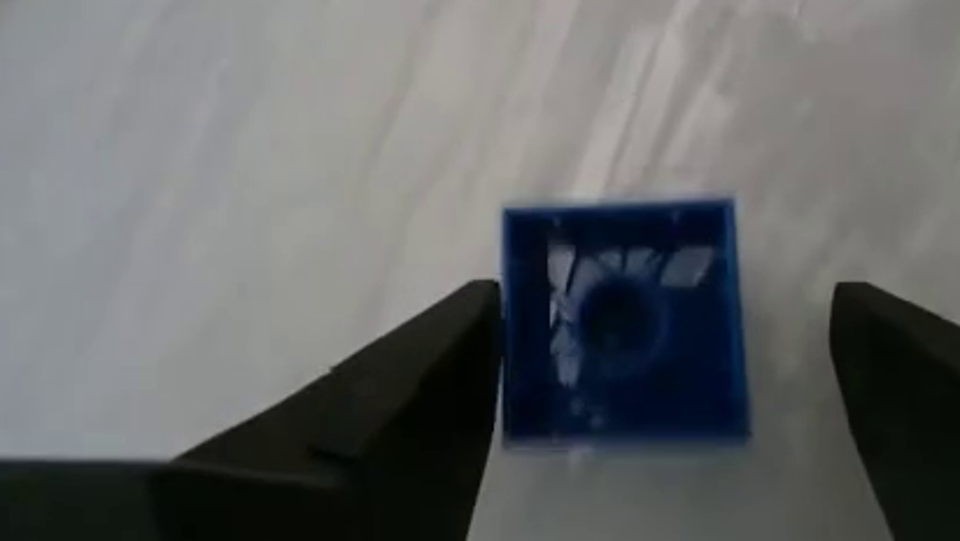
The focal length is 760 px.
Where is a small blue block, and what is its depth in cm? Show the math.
Pixel: (618, 271)
Edges: (623, 203), (627, 438)
Size in pixels = √((627 - 623)² + (438 - 203)²) = 235 px
Actual size ≈ 3.3 cm
Distance from the camera = focal length × actual size / size in pixels = 760 × 3.3 / 235 = 10.7 cm
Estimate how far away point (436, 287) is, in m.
0.131
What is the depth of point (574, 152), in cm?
13.4
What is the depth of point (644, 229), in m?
0.109
